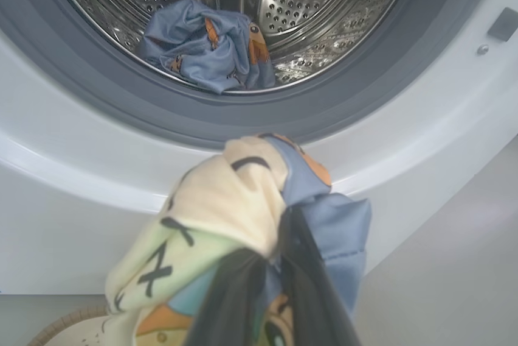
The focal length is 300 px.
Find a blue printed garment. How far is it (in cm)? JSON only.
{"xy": [202, 42], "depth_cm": 29.7}
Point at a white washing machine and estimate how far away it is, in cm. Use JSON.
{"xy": [48, 134], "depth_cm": 22.8}
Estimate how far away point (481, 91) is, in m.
0.265
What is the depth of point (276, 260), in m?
0.079
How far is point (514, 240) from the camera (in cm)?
83.5
